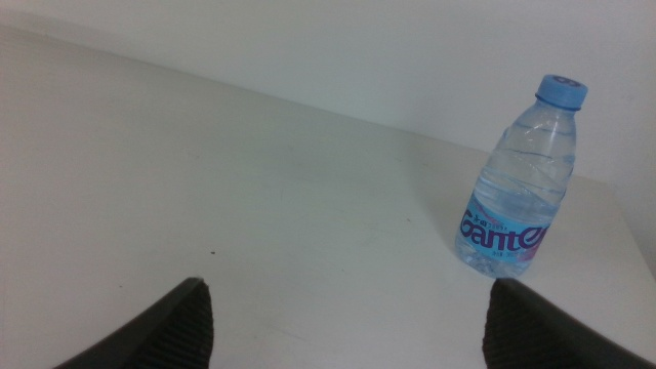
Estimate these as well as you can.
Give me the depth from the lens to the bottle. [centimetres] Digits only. 35.5
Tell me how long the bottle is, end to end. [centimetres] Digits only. 16.4
